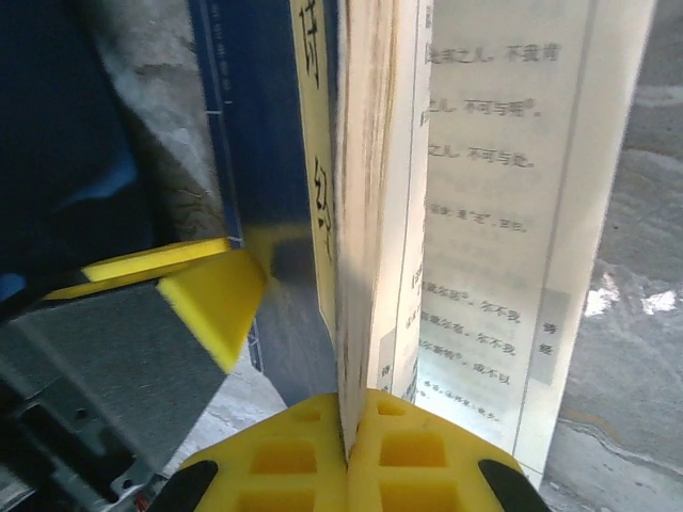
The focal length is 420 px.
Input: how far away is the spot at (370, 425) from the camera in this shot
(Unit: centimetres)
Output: around 7.5 centimetres
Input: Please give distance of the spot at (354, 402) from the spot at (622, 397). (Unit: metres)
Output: around 0.081 metres
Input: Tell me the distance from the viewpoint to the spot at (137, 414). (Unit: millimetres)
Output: around 117 millimetres
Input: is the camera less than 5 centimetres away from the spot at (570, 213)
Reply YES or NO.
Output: NO
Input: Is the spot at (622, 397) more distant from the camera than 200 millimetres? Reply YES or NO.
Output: NO
